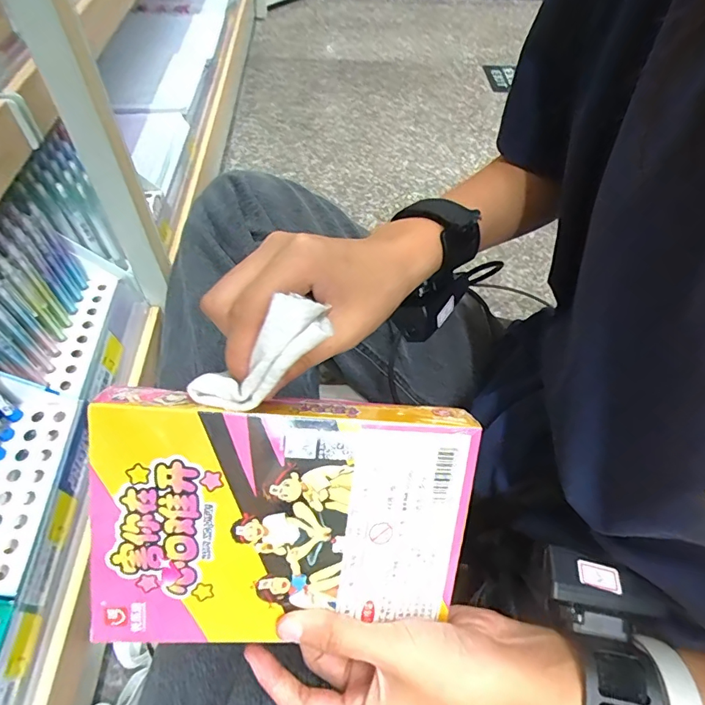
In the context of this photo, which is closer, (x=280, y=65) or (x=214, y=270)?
(x=214, y=270)

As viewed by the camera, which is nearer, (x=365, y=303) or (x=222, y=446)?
(x=222, y=446)

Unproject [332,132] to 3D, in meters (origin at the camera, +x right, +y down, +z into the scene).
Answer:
(-0.043, -0.457, 0.963)

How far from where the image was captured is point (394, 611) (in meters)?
0.258

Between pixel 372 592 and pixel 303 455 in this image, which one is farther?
pixel 372 592

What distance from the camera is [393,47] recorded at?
3.950ft

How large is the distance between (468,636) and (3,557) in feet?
1.059

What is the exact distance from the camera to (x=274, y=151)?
0.902 metres

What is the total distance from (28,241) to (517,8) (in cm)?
151.2

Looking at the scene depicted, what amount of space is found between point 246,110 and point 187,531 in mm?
979

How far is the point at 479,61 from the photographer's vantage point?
1161mm

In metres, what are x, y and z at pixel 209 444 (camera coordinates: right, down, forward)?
(-0.069, 0.044, 0.222)

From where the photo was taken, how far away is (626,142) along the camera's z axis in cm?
24.1

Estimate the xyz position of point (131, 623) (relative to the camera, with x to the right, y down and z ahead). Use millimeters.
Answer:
(-114, 140, 239)

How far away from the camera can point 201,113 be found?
71.1 cm

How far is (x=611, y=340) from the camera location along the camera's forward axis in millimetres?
247

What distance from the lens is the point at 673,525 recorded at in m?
0.225

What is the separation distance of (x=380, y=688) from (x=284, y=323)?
0.652 ft

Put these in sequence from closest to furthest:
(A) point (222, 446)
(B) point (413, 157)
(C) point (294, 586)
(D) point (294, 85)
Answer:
(A) point (222, 446) < (C) point (294, 586) < (B) point (413, 157) < (D) point (294, 85)

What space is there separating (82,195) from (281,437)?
1.146 feet

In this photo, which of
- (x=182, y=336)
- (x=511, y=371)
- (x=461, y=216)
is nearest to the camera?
(x=461, y=216)

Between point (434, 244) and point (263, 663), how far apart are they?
0.267m

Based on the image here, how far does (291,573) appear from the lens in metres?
0.245
